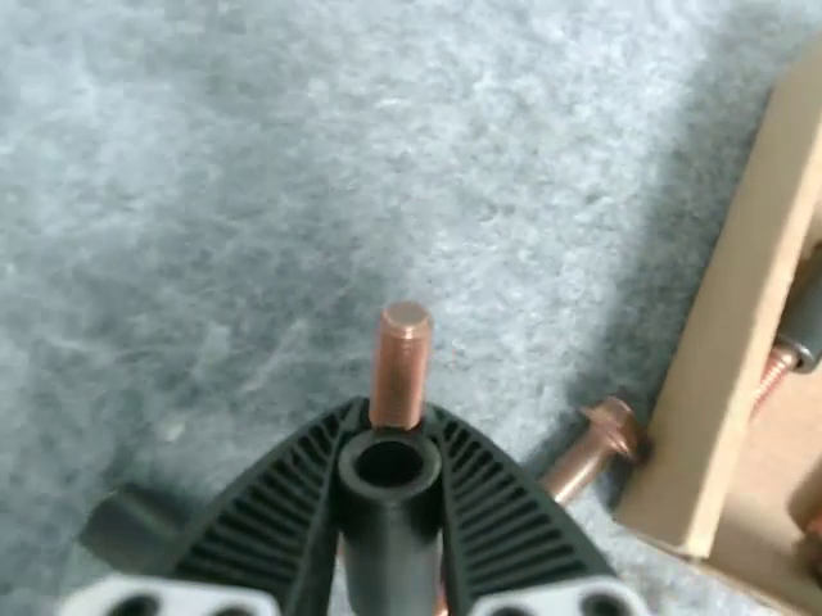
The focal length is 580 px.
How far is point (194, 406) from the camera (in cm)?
15.8
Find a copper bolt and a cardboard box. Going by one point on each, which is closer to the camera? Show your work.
Copper bolt: at (401, 344), depth ≈ 9.6 cm
Cardboard box: at (719, 359), depth ≈ 13.9 cm
Compare the depths: 9.6 < 13.9
Closer: copper bolt
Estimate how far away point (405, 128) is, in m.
0.179
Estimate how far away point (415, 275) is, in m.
0.170
